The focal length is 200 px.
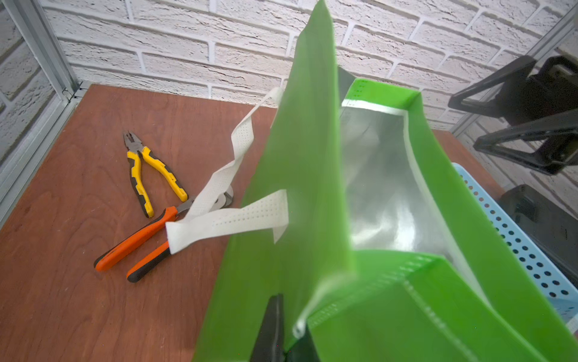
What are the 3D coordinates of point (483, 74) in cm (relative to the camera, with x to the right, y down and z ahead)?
(63.0, -33.2, 64.2)

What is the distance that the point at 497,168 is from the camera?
695 mm

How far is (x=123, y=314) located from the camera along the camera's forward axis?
0.235 m

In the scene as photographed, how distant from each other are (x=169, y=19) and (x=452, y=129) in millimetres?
1003

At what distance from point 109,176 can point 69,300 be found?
0.172m

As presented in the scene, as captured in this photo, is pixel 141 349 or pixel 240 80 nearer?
pixel 141 349

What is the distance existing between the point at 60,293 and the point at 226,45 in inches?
19.83

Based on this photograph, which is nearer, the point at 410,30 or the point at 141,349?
the point at 141,349

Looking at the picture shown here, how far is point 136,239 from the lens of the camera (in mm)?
267

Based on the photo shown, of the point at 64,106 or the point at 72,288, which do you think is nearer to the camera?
the point at 72,288

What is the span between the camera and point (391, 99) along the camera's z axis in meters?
0.196

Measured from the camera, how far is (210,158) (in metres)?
0.402

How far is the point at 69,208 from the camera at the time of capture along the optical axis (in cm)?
28.6

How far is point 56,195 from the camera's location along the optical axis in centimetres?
29.1

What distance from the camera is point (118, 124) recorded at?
39.5 centimetres

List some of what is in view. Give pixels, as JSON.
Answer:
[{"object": "bag", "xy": [381, 188]}]

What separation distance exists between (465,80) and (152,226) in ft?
3.037

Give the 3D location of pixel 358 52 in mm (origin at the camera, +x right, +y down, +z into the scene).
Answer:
(196, -330, 532)
